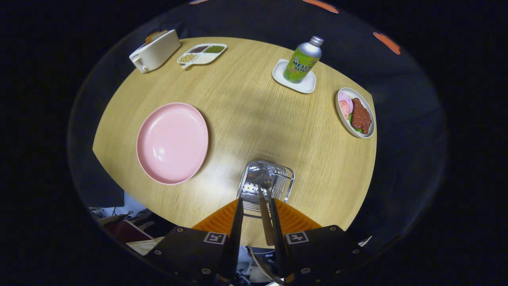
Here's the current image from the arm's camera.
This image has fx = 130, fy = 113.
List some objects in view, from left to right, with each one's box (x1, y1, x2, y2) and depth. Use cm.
1. pink plate: [137, 102, 208, 185]; 25.8 cm
2. white divided dish: [177, 43, 227, 68]; 28.7 cm
3. metal wire rack: [237, 160, 295, 218]; 25.9 cm
4. white divided dish: [272, 59, 316, 94]; 32.6 cm
5. white divided dish: [335, 87, 376, 138]; 33.5 cm
6. brown meat patty: [351, 98, 371, 134]; 31.2 cm

